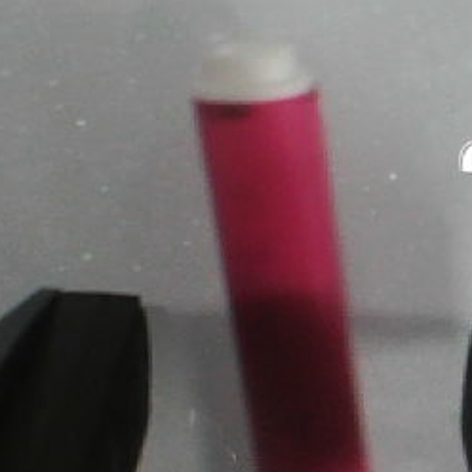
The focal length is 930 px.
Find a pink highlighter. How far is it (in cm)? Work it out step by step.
Location: (257, 101)
Opposite edges: (240, 360), (349, 343)
Span in the image = √((349 - 240)² + (360 - 343)²) = 110 px
Real span ≈ 1.6 cm
Distance from the camera = focal length · real span / span in the image = 930 · 1.6 / 110 = 13.5 cm
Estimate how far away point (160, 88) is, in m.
0.12
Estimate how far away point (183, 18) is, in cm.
12.0
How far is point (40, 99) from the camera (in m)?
0.12
